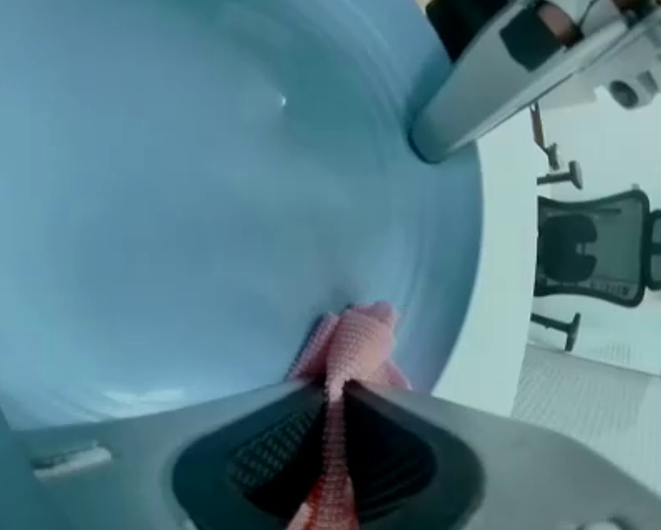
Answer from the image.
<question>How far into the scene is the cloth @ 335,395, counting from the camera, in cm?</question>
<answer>Depth: 10.3 centimeters.</answer>
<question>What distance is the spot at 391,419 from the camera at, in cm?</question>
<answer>About 7.0 centimeters from the camera.</answer>
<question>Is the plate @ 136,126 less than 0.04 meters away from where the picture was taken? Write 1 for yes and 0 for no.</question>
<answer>0</answer>
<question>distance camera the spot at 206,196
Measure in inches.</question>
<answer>About 3.5 inches.</answer>
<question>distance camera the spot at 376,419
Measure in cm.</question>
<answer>Close to 7.8 centimeters.</answer>
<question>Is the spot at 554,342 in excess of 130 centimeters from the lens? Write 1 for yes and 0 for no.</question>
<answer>0</answer>
